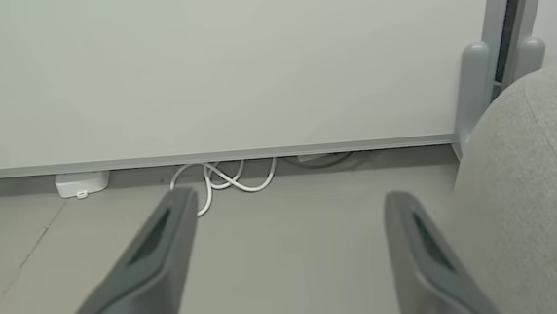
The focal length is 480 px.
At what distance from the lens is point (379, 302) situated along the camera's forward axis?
2.094ft

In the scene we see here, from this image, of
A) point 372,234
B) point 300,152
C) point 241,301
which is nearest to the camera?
point 241,301

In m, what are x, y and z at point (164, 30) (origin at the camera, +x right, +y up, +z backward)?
(-0.168, 0.184, -0.713)

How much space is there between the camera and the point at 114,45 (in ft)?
2.40

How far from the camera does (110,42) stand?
0.73m

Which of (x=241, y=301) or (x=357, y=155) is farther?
(x=357, y=155)

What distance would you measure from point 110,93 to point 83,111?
0.217 ft

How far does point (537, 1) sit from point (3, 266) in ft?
3.02

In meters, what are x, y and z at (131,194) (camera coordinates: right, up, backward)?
(-0.275, -0.071, -0.897)

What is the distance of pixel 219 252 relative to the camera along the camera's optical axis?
2.469 feet

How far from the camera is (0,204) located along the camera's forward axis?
36.61 inches

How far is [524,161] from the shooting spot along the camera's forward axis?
1.174 ft

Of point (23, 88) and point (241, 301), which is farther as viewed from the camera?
point (23, 88)

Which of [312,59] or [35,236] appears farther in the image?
[35,236]

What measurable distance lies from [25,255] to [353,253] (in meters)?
0.55

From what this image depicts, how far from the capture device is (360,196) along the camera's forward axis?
81.7 cm

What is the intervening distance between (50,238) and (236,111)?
394 mm

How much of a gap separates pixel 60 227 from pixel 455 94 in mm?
710

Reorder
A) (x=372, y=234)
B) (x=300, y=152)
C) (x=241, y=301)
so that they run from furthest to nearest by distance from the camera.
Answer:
(x=300, y=152) → (x=372, y=234) → (x=241, y=301)

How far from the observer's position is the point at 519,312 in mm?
313

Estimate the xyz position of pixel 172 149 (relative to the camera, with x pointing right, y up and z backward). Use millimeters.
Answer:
(-185, 12, -839)

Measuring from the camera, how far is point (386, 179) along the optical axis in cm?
84.2

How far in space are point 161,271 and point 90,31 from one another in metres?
0.72
